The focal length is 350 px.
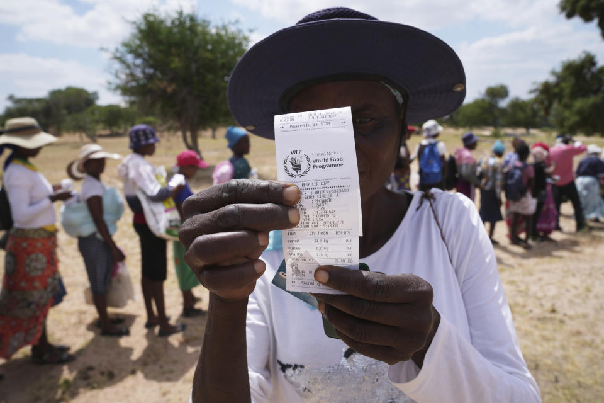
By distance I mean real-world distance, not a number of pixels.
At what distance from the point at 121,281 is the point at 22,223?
1392 millimetres

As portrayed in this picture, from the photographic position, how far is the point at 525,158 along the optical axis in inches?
274

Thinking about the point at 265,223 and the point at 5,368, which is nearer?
the point at 265,223

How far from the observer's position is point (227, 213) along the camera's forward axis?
863mm

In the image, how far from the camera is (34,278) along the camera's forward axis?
12.3 ft

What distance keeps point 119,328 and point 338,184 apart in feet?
15.5

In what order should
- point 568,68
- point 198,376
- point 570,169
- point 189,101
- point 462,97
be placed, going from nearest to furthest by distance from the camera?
1. point 198,376
2. point 462,97
3. point 570,169
4. point 189,101
5. point 568,68

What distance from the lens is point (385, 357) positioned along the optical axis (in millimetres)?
940

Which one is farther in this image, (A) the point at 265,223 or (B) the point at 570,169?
(B) the point at 570,169

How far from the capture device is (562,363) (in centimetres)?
370

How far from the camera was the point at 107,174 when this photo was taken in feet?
55.5

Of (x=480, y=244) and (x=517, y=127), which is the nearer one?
(x=480, y=244)

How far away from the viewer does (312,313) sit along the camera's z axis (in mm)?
1298

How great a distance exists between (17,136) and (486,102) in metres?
81.1

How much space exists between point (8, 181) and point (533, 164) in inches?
339

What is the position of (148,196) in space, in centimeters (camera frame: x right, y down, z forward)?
(-176, -6, 404)

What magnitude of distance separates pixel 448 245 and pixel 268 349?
2.73 feet

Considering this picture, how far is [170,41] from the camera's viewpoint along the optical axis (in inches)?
677

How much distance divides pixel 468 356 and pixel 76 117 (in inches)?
2360

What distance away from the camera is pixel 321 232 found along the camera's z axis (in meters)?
0.91

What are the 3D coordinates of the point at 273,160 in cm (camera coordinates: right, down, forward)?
(-166, -236, 2039)

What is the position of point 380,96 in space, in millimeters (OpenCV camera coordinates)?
(326, -432, 1447)

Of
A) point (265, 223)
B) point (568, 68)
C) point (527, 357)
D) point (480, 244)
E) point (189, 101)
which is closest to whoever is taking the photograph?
point (265, 223)
